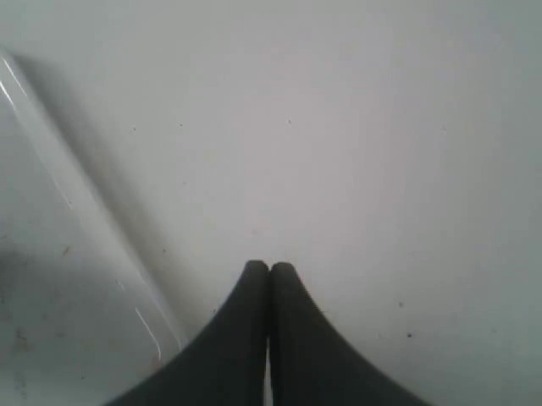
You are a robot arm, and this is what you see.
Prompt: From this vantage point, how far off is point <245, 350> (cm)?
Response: 7.4 centimetres

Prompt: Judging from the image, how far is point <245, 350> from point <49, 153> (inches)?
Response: 9.2 inches

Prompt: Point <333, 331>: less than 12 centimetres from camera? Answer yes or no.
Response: Yes

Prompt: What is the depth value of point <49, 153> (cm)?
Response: 25.9 centimetres

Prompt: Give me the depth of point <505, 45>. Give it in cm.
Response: 32.2 centimetres

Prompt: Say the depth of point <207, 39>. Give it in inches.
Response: 11.6 inches

